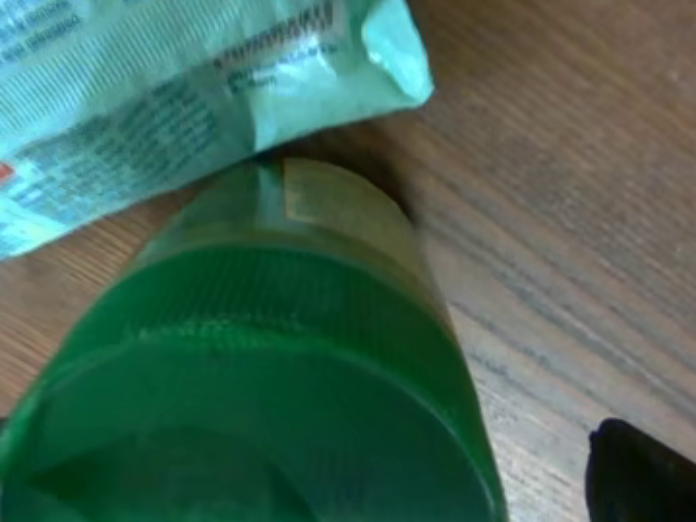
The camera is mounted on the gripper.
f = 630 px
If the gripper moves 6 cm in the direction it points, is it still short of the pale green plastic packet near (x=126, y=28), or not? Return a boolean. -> False
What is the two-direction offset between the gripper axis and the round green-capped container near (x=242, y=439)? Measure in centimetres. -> left by 0.6; up by 2.0
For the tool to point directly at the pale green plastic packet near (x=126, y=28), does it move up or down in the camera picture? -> up
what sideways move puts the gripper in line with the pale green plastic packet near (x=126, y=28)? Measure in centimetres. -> left by 2.7
